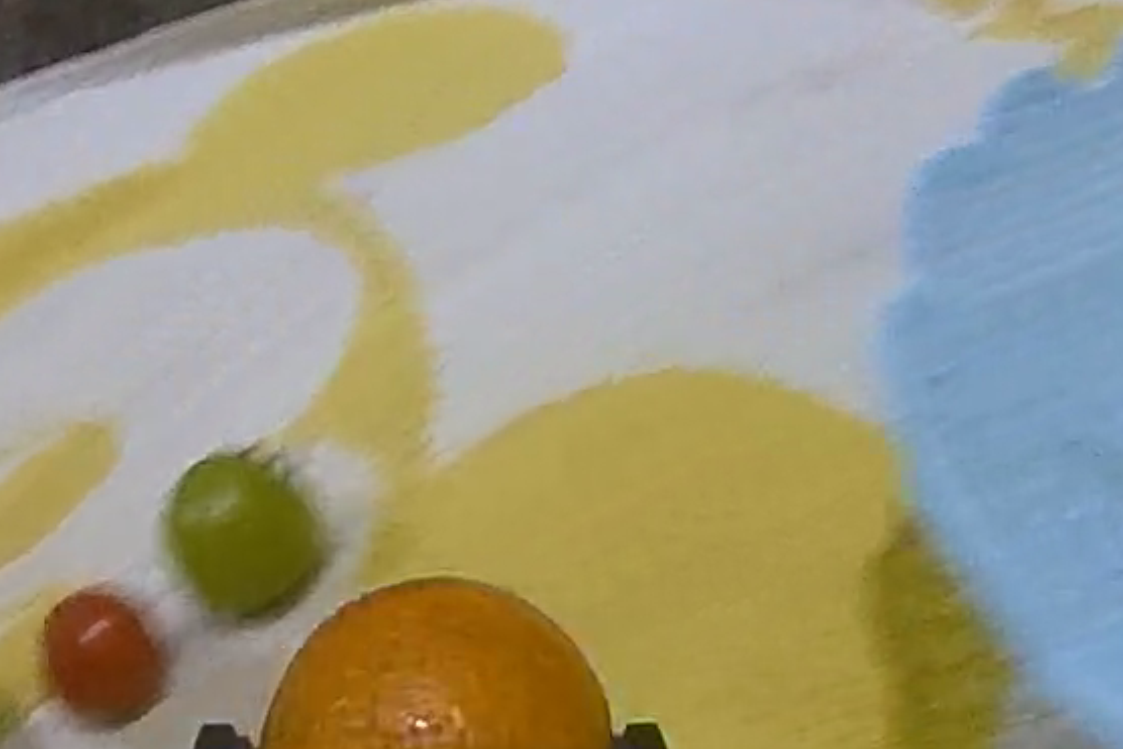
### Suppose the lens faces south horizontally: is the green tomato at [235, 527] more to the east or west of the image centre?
east

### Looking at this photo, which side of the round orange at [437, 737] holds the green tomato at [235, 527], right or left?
left

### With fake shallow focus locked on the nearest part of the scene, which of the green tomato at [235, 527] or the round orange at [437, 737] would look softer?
the green tomato

